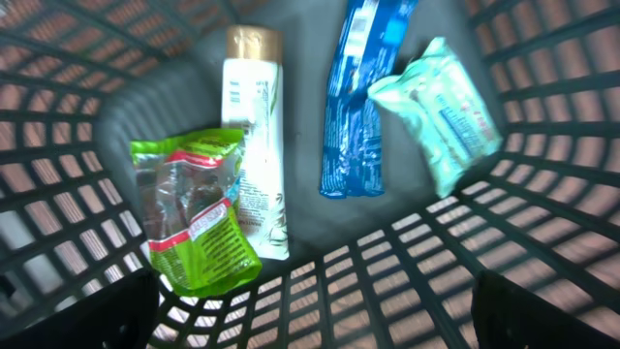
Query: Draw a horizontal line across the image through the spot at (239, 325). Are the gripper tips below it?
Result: no
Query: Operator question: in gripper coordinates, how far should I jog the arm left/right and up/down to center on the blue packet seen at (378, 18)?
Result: 5.5 cm right, then 7.4 cm up
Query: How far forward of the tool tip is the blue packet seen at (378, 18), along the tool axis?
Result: 21.8 cm
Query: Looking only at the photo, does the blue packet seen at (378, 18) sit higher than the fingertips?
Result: yes
